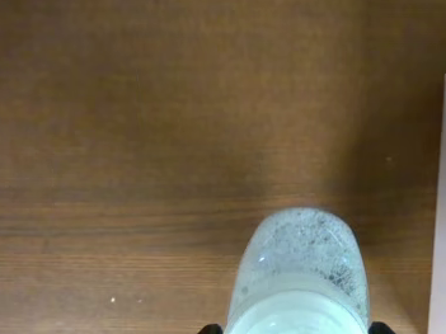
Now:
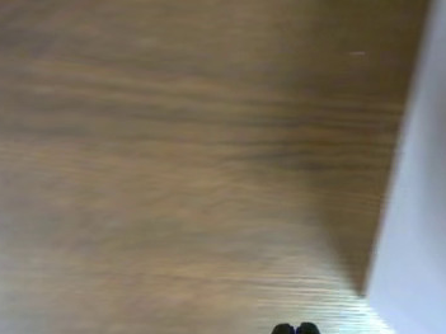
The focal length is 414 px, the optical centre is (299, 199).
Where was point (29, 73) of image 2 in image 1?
[182, 210]
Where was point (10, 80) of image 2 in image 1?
[172, 216]
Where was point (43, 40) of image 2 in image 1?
[188, 189]
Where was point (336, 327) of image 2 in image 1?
out of view
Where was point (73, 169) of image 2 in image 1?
[210, 266]
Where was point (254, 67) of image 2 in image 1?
[318, 182]
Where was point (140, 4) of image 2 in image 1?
[241, 157]
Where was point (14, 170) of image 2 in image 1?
[177, 271]
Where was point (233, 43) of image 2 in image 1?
[301, 169]
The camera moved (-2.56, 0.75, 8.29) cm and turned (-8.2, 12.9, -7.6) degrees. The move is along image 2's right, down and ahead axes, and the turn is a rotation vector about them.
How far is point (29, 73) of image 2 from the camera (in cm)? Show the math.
Match in image 1: (182, 210)
Lens distortion: small
With the camera's turn undone = (182, 210) rotated by (8.2, -12.9, 7.6) degrees = (75, 125)
Shift in y = 125 - 73 = 52 px
Pixels from centre = 125 - 199 = -74 px
Depth = (focal length * move down - pixels from centre * move ahead) / shift = (414 * 0.75 - (-74) * 8.29) / 52 = (310.5 - (-613.46)) / 52 = 923.96 / 52 = 17.8 cm
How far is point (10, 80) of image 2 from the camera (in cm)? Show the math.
Match in image 1: (172, 216)
Lens distortion: small
With the camera's turn undone = (172, 216) rotated by (8.2, -12.9, 7.6) degrees = (62, 130)
Shift in x = 62 - 10 = 52 px
Pixels from centre = 62 - 299 = -237 px
Depth = (focal length * move right - pixels from centre * move ahead) / shift = (414 * (-2.56) - (-237) * 8.29) / 52 = (-1059.84 - (-1964.73)) / 52 = 904.89 / 52 = 17.4 cm
